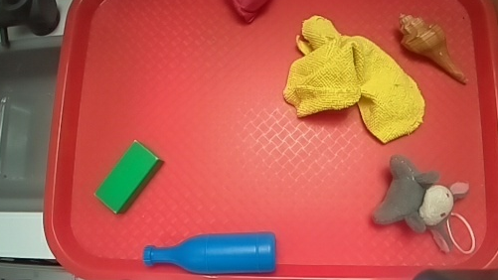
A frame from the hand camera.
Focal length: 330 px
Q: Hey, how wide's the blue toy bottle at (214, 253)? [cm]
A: Just about 3 cm.
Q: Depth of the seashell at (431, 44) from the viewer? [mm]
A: Roughly 288 mm from the viewpoint.
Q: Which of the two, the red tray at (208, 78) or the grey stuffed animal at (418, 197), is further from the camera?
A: The red tray is more distant.
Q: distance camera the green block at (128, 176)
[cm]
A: Estimated at 29 cm.
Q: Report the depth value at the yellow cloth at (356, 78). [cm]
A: The depth is 27 cm.
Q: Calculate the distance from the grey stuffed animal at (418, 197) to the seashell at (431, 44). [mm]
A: Roughly 141 mm in a straight line.
